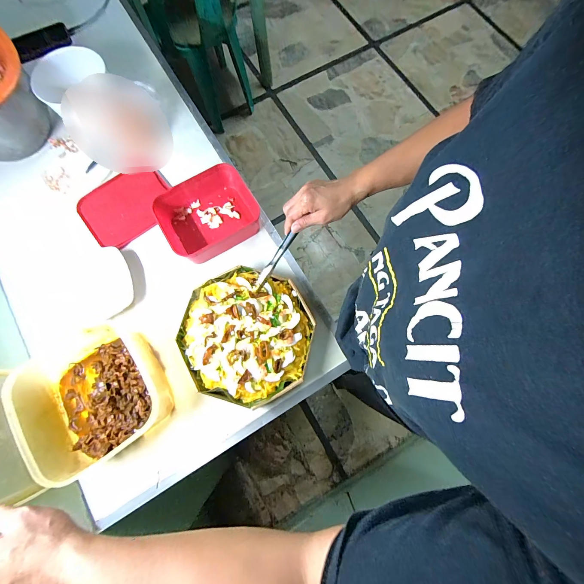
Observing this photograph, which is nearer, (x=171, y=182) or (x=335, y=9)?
(x=171, y=182)

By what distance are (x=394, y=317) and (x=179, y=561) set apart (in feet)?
0.880

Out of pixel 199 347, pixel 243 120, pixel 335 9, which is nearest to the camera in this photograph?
pixel 199 347

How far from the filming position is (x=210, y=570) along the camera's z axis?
0.213 m

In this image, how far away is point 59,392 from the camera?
536 mm

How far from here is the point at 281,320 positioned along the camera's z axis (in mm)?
522

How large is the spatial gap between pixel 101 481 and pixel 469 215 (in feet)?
2.291

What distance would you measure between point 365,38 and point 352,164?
2.696ft

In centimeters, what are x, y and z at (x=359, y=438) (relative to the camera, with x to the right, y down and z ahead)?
(28.6, 62.3, 116.2)

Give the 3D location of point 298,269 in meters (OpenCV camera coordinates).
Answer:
(0.013, -0.049, 0.583)

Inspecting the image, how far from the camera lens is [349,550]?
7.36 inches

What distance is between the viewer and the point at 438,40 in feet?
5.099

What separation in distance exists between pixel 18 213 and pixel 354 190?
0.755m

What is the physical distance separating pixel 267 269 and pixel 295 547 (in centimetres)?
36.6

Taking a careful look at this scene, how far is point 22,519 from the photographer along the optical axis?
25.3 centimetres

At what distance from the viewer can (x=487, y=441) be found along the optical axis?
0.496ft

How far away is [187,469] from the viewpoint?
0.508m

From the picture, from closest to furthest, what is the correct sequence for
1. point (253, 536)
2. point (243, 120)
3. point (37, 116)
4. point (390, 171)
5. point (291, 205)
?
point (253, 536), point (390, 171), point (291, 205), point (37, 116), point (243, 120)

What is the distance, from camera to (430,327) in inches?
7.93

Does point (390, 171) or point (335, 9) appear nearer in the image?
point (390, 171)

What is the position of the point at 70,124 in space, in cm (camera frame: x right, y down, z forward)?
(-51.1, -38.7, 63.2)

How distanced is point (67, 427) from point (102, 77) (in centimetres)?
75.2

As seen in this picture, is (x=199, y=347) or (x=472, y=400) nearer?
(x=472, y=400)
